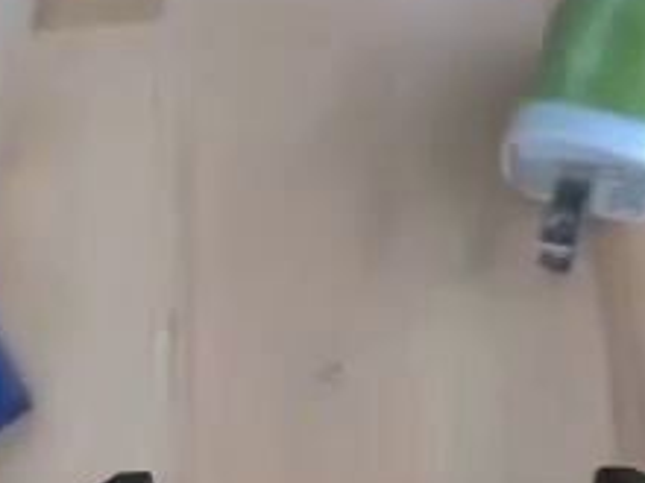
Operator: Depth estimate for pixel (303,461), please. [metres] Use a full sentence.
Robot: Pixel (303,461) has a depth from the camera of 0.181 m.
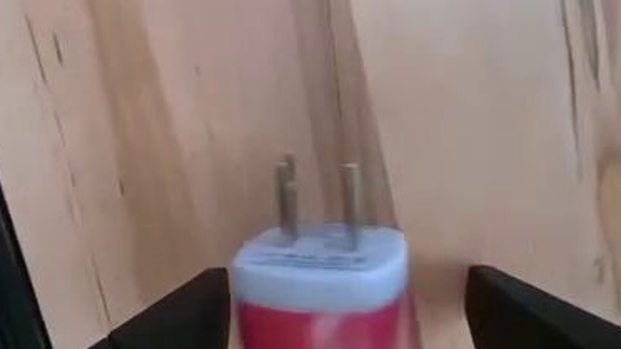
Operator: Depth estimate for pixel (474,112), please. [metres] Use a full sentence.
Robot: Pixel (474,112) has a depth from the camera of 0.106 m.
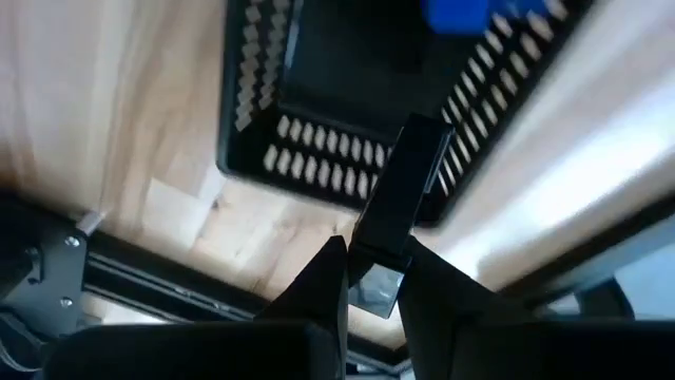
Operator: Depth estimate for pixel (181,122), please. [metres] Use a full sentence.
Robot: Pixel (181,122) has a depth from the camera of 0.215 m.
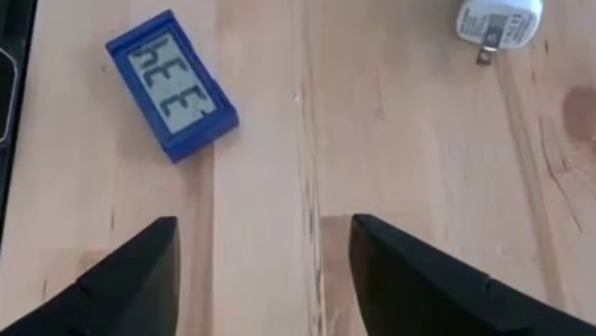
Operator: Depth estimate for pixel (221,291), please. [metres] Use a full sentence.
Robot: Pixel (221,291) has a depth from the camera of 0.206 m.
